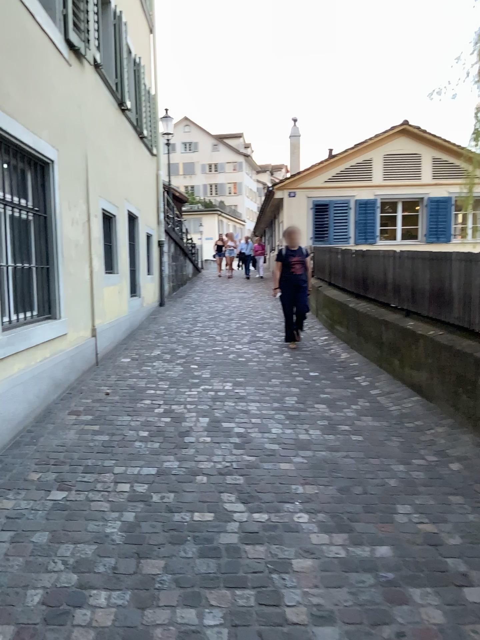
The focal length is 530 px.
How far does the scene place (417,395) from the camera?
15.5 feet

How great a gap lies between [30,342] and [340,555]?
9.21 feet

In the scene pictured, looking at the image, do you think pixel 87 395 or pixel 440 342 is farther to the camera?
pixel 87 395

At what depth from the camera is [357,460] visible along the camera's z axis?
344 centimetres

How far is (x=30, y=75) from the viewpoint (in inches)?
168

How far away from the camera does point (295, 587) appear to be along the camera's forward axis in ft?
7.12

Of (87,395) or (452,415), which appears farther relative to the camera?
(87,395)

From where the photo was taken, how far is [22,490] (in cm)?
288

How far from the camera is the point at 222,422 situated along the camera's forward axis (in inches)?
159

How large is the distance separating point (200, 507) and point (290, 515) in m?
0.46

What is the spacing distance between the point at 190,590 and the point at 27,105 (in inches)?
146

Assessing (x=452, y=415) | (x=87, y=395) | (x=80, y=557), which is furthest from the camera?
(x=87, y=395)

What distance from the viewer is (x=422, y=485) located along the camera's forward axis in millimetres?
3100

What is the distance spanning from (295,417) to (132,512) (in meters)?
1.84

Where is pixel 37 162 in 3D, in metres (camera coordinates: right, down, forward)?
(-1.70, -1.27, 4.49)

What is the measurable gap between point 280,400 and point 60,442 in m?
1.92

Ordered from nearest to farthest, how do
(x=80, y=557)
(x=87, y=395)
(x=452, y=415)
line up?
1. (x=80, y=557)
2. (x=452, y=415)
3. (x=87, y=395)

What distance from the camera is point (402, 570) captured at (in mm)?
2295

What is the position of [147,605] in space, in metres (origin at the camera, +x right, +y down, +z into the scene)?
(-0.35, 1.12, 2.04)

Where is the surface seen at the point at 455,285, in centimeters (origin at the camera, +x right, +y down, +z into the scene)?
(174, -23, 430)

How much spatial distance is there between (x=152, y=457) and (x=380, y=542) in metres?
1.49

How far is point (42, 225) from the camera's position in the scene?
4559mm

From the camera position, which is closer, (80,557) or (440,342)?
(80,557)
